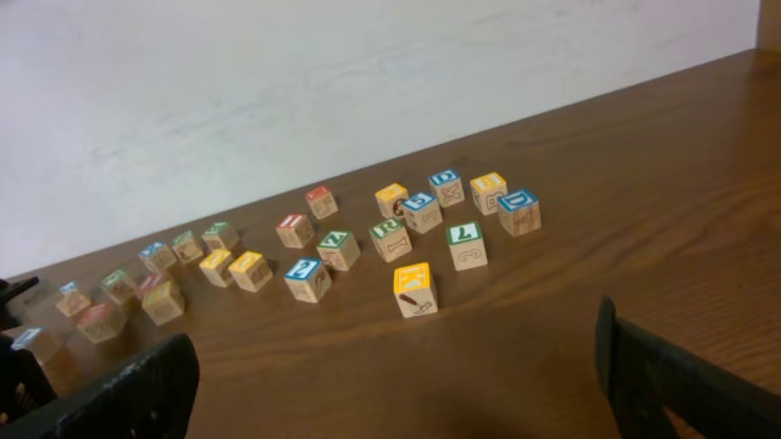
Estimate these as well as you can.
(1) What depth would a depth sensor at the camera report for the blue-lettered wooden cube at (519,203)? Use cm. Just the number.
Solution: 37.1
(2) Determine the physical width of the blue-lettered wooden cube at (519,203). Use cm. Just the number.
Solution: 3.8
